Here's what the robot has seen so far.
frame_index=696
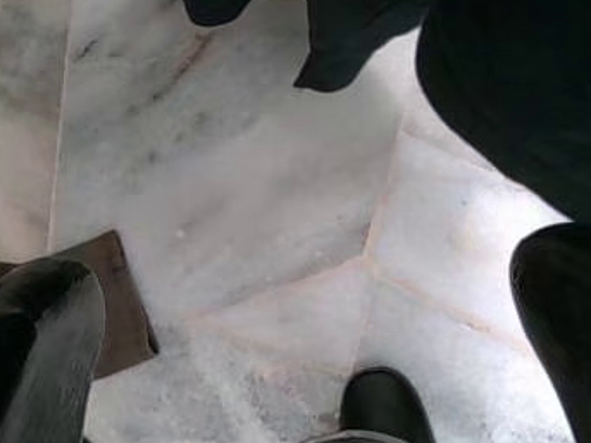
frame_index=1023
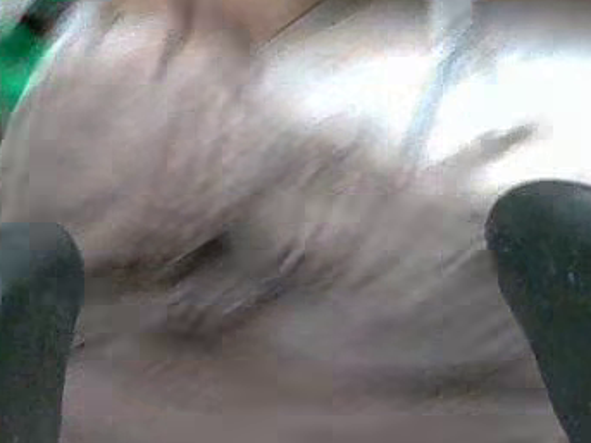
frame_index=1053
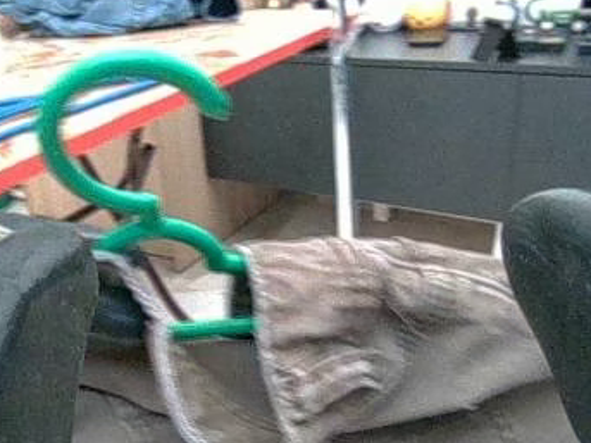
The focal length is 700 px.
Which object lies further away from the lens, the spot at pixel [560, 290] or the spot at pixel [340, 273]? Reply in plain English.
The spot at pixel [340, 273] is further.
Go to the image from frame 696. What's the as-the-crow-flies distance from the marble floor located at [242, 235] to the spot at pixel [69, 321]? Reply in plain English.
Roughly 54.1 centimeters.
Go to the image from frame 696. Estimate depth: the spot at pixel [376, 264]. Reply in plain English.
The spot at pixel [376, 264] sits about 60.3 centimeters away.
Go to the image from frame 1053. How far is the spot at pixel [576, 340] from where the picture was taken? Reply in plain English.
8.8 centimeters.
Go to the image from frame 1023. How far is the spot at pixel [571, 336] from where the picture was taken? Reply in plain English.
Roughly 8.8 centimeters from the viewpoint.
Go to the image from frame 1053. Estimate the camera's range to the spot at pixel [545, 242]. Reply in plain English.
Looks like 9.5 centimeters.
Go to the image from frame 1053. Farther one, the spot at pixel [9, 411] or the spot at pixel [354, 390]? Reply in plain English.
The spot at pixel [354, 390] is further.
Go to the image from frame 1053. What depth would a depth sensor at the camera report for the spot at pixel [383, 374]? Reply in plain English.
About 17.9 centimeters from the camera.
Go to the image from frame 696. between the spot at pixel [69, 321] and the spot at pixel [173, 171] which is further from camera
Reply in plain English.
The farther one is the spot at pixel [173, 171].
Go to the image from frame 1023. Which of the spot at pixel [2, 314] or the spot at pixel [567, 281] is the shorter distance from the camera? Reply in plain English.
The spot at pixel [2, 314] is in front.
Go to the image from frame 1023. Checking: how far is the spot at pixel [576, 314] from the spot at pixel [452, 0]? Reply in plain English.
Estimated: 76.7 centimeters.
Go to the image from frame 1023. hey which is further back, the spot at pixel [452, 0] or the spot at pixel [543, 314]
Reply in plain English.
My answer is the spot at pixel [452, 0].
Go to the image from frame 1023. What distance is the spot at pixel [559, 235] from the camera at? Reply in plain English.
About 9.0 centimeters.
